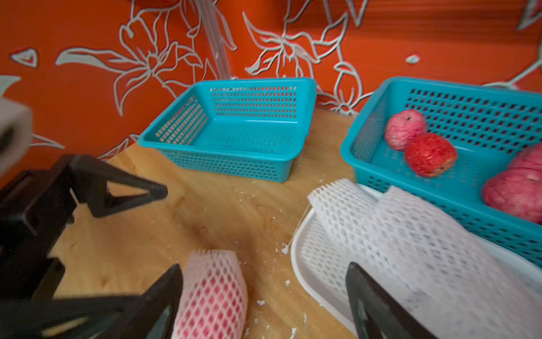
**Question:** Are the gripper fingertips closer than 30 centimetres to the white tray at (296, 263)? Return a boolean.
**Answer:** true

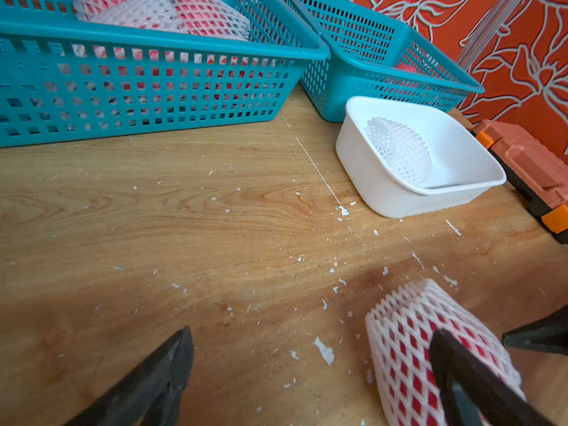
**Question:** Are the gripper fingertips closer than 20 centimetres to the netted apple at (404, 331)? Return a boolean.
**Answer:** true

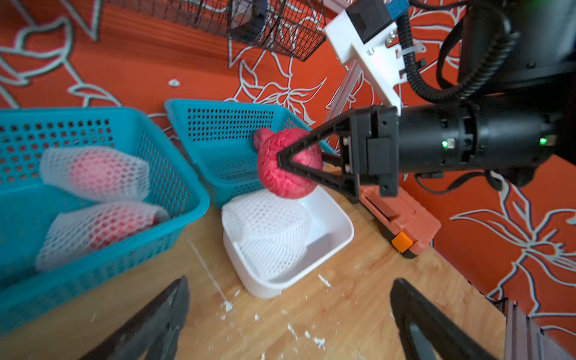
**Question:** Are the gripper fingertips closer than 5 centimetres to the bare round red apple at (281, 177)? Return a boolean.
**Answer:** false

